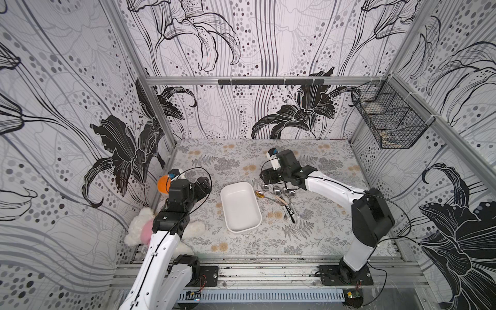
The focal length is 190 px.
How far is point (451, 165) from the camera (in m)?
0.654
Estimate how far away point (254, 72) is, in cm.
93.1
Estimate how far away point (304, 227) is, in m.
0.882
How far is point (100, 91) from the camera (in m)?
0.677
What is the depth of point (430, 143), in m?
0.732
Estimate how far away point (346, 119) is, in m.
1.163
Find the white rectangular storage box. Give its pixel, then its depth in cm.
(241, 207), 94.0 cm
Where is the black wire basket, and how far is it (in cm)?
(390, 112), 91.1 cm
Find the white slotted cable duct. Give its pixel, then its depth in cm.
(304, 294), 71.6 cm
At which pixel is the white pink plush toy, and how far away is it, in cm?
(142, 227), 77.8 cm
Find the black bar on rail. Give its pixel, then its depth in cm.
(221, 82), 92.4 cm
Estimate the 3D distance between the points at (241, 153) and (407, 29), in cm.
96.1
